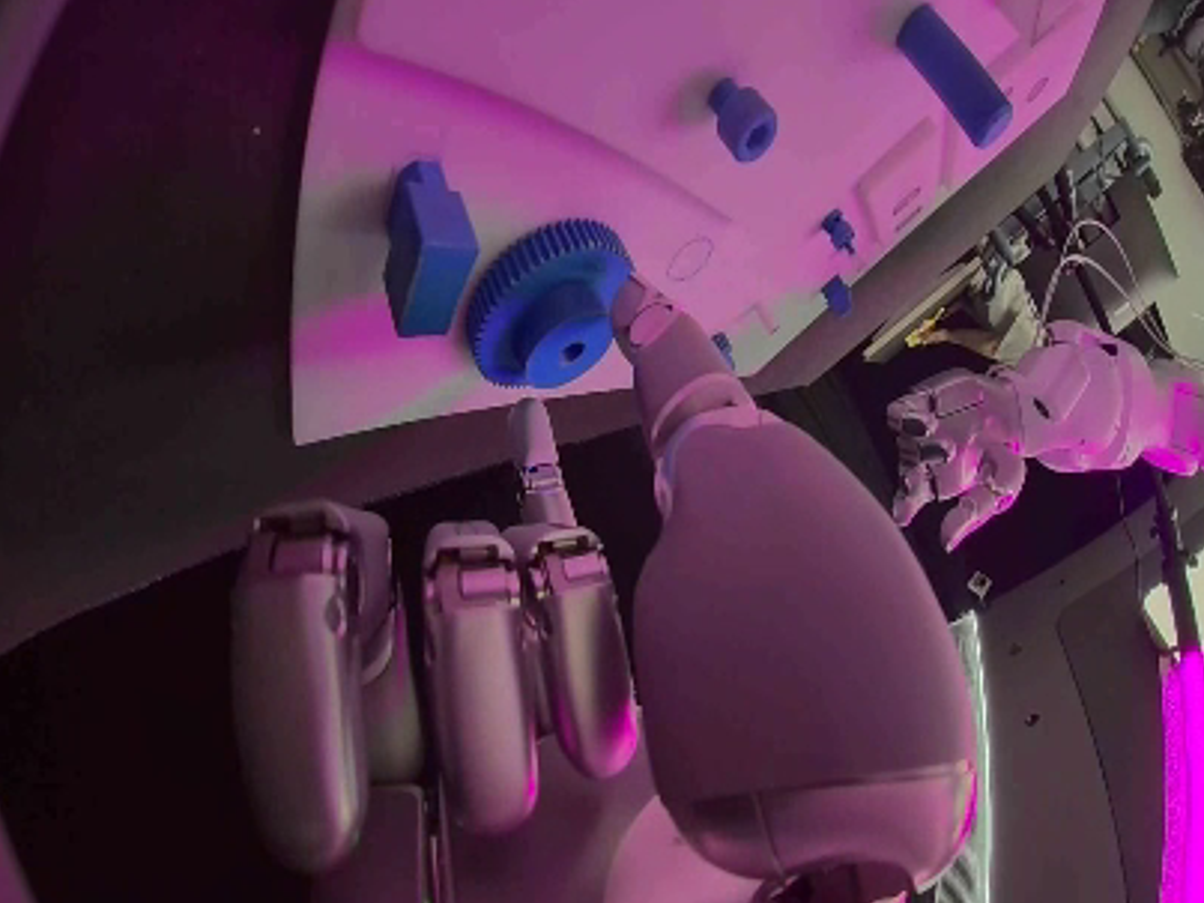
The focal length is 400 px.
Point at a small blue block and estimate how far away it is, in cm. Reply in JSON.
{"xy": [431, 249], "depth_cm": 6.2}
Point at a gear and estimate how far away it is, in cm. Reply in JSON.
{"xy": [551, 303], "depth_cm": 11.4}
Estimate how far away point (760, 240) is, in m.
0.179
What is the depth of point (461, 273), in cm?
7.1
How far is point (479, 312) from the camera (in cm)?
11.0
